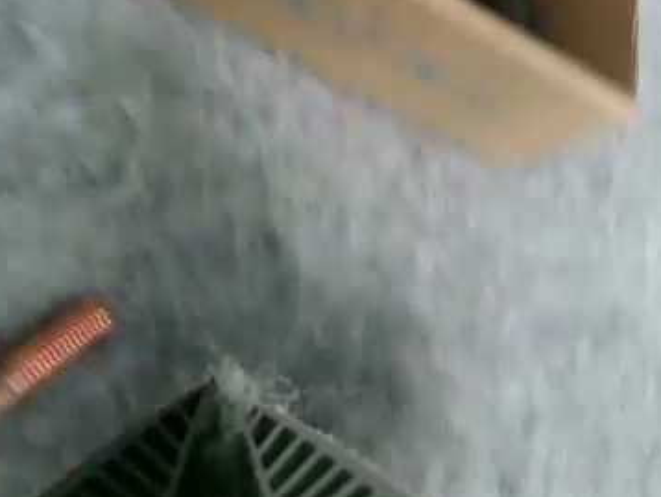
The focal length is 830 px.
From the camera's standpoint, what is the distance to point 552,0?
324mm

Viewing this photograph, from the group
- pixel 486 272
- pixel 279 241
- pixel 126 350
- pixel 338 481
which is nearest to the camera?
pixel 338 481

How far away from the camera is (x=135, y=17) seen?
22.3 centimetres

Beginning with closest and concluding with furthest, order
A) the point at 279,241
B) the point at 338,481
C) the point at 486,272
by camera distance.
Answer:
the point at 338,481
the point at 279,241
the point at 486,272

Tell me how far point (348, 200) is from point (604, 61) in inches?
4.18

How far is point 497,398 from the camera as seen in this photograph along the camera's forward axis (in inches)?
10.64

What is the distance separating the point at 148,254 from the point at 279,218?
43mm

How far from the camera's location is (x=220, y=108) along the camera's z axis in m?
0.233

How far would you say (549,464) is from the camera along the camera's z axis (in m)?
0.277

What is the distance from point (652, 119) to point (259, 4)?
0.672 feet

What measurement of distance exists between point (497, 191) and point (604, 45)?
0.200ft

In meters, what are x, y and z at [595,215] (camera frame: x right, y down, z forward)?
(0.100, -0.012, 0.324)

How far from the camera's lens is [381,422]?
0.241m

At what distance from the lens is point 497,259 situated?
0.937 feet

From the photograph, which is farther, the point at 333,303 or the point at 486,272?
the point at 486,272

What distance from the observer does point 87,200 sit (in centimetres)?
20.3

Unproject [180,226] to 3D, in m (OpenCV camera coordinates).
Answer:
(-0.039, -0.006, 0.217)

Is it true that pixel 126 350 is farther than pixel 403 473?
No

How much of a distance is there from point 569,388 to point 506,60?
11.9 cm

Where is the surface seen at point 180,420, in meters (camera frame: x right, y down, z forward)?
(-0.022, 0.026, 0.122)

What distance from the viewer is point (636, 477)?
30.1 cm

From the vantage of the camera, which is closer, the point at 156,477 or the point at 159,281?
the point at 156,477

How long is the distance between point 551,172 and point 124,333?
180 millimetres
